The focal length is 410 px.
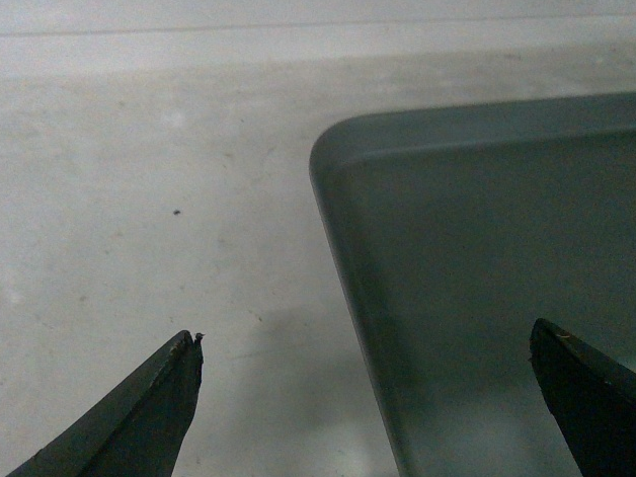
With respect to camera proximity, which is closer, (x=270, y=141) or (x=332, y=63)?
(x=270, y=141)

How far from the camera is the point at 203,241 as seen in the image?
164 millimetres

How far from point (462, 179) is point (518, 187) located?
29mm

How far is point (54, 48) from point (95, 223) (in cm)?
11.9

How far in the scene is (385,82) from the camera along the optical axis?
0.837 ft

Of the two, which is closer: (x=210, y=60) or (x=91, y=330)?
(x=91, y=330)

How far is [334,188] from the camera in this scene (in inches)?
6.72

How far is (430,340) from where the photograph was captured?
5.38 inches

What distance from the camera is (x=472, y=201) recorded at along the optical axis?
184mm

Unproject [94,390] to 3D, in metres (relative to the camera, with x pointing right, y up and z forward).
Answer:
(-0.064, -0.044, 0.117)

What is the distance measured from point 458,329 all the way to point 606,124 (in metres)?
0.17

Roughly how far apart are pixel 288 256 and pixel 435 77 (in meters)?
0.18

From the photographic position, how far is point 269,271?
15.7 cm

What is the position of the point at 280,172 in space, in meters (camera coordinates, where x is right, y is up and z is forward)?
(-0.018, 0.031, 0.194)

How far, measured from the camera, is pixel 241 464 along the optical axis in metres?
0.11

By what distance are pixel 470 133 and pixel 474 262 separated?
0.07m

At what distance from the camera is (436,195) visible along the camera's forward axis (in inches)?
7.08

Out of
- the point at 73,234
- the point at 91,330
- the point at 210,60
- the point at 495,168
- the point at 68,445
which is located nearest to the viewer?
the point at 68,445

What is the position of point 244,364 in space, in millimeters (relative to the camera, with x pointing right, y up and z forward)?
(-23, -40, 130)

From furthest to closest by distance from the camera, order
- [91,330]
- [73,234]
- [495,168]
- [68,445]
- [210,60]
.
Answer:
[210,60], [495,168], [73,234], [91,330], [68,445]

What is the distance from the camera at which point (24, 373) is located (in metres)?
0.12

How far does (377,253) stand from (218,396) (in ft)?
0.23
